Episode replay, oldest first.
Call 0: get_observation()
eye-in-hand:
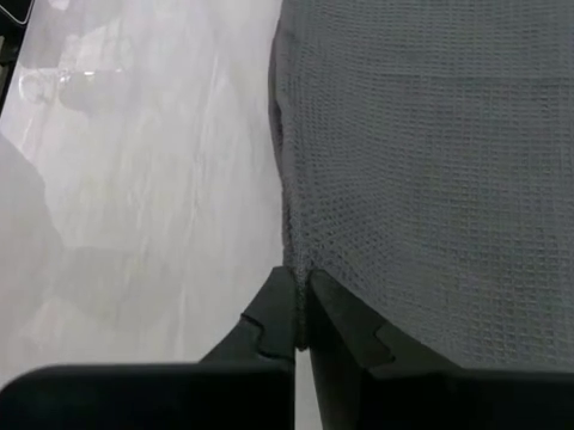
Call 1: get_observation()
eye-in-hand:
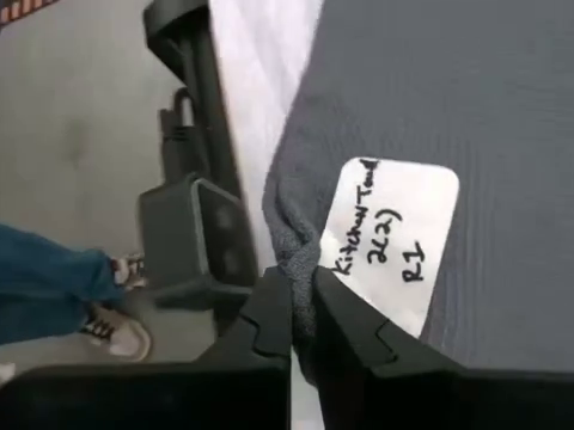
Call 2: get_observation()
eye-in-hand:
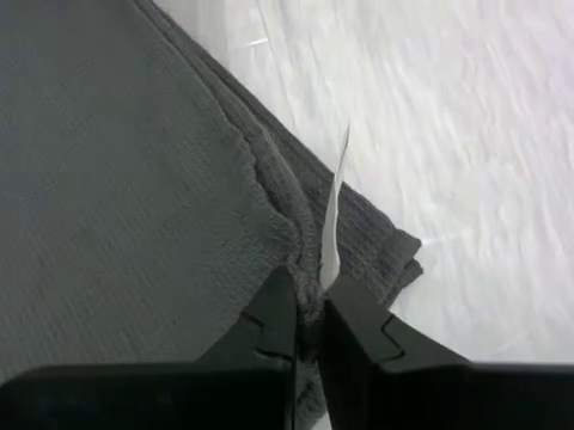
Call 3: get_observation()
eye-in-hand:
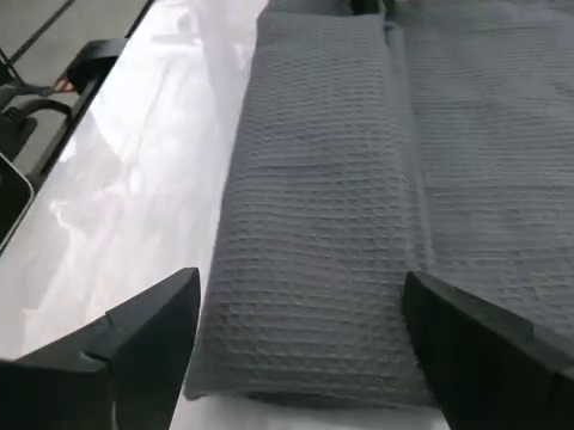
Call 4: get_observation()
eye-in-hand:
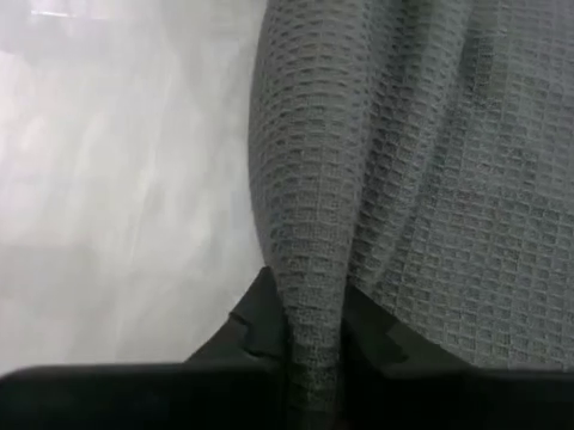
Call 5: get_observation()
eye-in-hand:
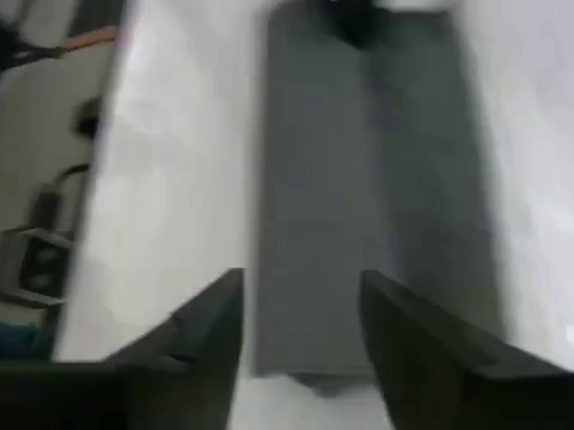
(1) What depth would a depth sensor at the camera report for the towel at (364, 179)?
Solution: Roughly 0.224 meters
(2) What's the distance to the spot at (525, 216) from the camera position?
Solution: Roughly 0.206 meters
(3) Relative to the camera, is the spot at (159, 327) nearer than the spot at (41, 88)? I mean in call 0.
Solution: Yes
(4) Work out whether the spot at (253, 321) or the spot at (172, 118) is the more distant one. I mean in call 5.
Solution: The spot at (172, 118)
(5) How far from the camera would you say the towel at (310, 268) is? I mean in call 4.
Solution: Roughly 0.086 meters
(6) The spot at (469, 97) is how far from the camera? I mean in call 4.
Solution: Roughly 0.132 meters
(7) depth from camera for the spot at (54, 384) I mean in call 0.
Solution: Roughly 0.034 meters
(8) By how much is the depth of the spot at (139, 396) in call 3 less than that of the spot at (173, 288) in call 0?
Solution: 0.130 meters
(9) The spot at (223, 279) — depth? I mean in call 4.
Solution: Roughly 0.112 meters
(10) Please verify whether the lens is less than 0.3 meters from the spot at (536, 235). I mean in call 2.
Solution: Yes
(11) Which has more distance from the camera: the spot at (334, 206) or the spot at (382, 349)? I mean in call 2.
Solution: The spot at (334, 206)
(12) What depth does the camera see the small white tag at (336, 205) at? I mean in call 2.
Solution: Roughly 0.178 meters
